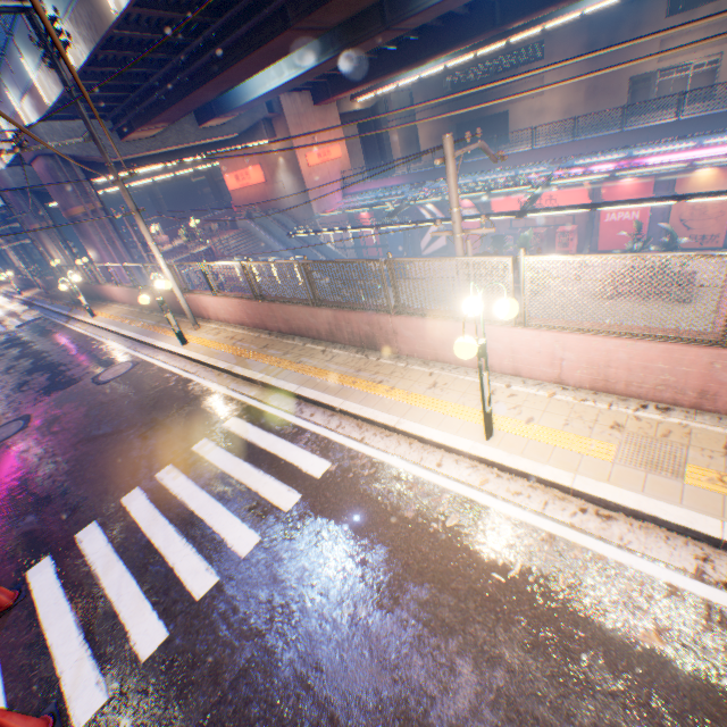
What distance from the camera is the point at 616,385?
18.1 ft

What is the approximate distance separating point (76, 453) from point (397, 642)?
852 cm

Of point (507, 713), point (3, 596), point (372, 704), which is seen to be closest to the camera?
point (507, 713)

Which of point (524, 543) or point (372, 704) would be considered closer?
point (372, 704)

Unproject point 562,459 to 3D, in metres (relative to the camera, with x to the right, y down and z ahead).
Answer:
(2.70, 1.30, 4.92)

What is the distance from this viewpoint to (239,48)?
43.9 feet

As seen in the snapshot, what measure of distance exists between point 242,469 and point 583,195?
2682 cm

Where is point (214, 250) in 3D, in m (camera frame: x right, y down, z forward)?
(-13.07, -9.89, 31.80)

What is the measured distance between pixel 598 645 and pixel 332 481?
12.3 ft

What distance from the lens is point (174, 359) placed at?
39.2ft

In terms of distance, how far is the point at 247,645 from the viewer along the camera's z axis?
4125mm

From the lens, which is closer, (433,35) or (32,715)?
(32,715)

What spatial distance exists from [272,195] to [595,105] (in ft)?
110

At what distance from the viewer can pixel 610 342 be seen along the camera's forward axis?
17.2 ft

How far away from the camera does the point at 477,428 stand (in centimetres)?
578

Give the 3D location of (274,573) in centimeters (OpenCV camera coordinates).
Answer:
(-117, 276, 479)

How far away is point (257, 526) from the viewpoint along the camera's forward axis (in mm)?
5484

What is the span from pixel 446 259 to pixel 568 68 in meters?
45.0

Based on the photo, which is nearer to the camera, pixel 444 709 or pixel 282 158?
pixel 444 709

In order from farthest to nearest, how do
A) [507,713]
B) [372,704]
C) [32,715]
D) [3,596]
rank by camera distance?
[3,596]
[32,715]
[372,704]
[507,713]

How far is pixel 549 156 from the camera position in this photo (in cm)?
2377

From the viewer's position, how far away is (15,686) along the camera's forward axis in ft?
14.3

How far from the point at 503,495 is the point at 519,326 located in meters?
2.76
